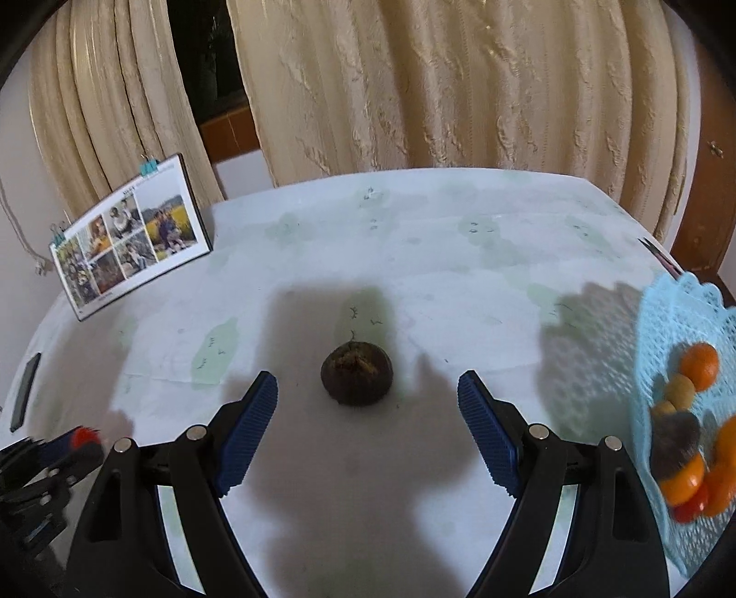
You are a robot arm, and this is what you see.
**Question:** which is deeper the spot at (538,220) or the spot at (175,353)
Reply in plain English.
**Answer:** Looks like the spot at (538,220).

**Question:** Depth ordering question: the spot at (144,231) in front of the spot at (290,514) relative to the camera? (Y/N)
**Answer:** N

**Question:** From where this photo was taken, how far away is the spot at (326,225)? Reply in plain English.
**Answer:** That's 31.5 cm.

